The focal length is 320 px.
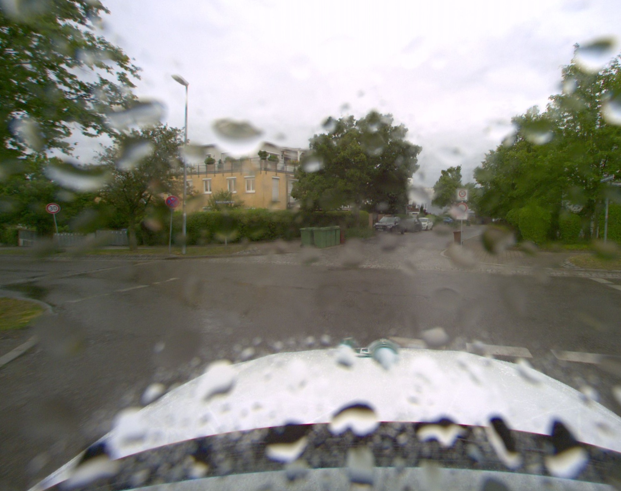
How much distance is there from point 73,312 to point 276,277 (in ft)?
14.2

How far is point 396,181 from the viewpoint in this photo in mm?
21904

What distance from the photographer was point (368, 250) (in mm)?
16144

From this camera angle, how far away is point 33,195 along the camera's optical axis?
880 inches

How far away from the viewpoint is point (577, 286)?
675 cm

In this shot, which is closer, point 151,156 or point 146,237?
point 151,156

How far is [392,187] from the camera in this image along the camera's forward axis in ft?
79.6

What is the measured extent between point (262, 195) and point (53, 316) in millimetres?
22264

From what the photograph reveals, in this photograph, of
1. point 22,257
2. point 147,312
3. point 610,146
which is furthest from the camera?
point 22,257

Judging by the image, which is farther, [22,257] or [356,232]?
[22,257]

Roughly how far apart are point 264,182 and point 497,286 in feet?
76.7

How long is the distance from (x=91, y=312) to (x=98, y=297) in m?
1.51

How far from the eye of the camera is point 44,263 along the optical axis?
2178 centimetres

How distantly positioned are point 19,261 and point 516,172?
3167 cm

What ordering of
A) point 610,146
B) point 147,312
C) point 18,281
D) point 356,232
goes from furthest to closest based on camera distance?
point 356,232 → point 610,146 → point 18,281 → point 147,312

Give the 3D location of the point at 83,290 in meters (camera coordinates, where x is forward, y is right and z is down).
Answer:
(9.51, -5.69, 1.11)

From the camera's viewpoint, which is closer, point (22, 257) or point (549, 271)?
point (549, 271)

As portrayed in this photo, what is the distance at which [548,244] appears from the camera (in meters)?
15.3

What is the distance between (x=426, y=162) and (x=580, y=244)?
29.0 feet

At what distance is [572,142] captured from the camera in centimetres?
1527

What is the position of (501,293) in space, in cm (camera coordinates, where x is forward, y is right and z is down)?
(642, 412, 103)

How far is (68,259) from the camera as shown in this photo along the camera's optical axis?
20.1 meters

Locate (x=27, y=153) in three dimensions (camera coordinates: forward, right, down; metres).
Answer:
(6.57, -4.91, -1.64)
